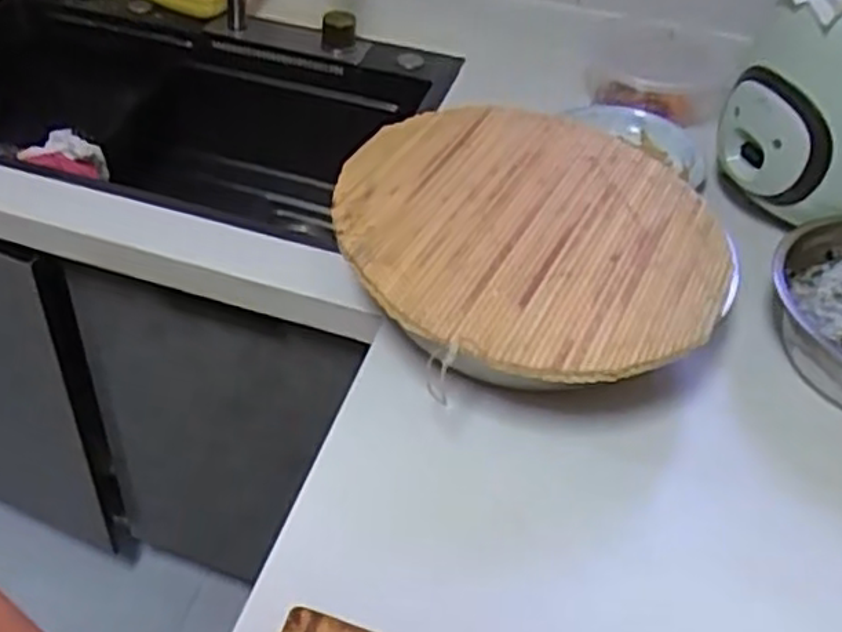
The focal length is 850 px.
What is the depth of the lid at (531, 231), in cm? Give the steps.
Edges: (332, 208), (729, 288)
True span ≈ 34.6 cm
Apparent span = √((729 − 332)² + (288 − 208)²) = 405 px
Depth = focal length × true span / apparent span = 850 × 34.6 / 405 = 72.6 cm
